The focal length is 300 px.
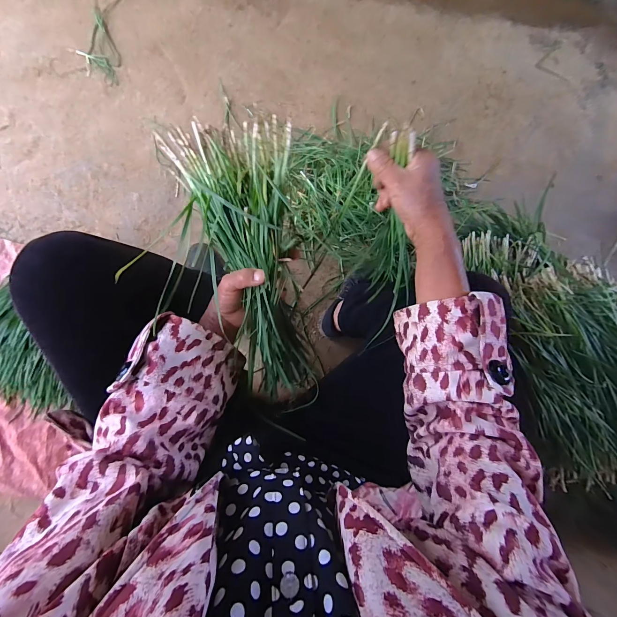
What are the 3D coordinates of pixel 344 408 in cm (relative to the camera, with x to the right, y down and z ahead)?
(6.1, 16.7, 50.0)

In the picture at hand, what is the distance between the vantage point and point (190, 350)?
371mm

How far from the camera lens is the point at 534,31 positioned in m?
0.96

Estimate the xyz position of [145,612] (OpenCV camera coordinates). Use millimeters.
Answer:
(-85, 159, 156)

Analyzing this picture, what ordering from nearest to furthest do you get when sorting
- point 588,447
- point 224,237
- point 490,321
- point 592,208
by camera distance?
point 490,321 < point 224,237 < point 588,447 < point 592,208

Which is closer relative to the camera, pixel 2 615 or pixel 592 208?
pixel 2 615

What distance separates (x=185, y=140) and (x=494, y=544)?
0.50 metres

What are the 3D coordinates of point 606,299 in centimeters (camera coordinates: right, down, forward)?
(57.8, -1.8, 57.8)

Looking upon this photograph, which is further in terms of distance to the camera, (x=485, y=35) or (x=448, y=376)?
(x=485, y=35)

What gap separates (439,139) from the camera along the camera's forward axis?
0.89 m

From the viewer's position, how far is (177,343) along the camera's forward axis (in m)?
0.36

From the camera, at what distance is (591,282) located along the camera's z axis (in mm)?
610

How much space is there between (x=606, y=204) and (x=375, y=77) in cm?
86.1

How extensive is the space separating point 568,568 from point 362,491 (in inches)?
8.31

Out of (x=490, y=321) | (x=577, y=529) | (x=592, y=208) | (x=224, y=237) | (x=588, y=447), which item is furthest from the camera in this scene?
(x=592, y=208)

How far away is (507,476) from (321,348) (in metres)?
0.58

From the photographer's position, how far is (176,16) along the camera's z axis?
0.81m

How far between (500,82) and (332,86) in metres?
0.53

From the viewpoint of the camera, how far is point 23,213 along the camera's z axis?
75.4cm

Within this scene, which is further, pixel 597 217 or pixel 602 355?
pixel 597 217

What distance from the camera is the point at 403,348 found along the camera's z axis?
36.4cm

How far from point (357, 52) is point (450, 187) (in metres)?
0.47

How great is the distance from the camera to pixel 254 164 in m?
0.35
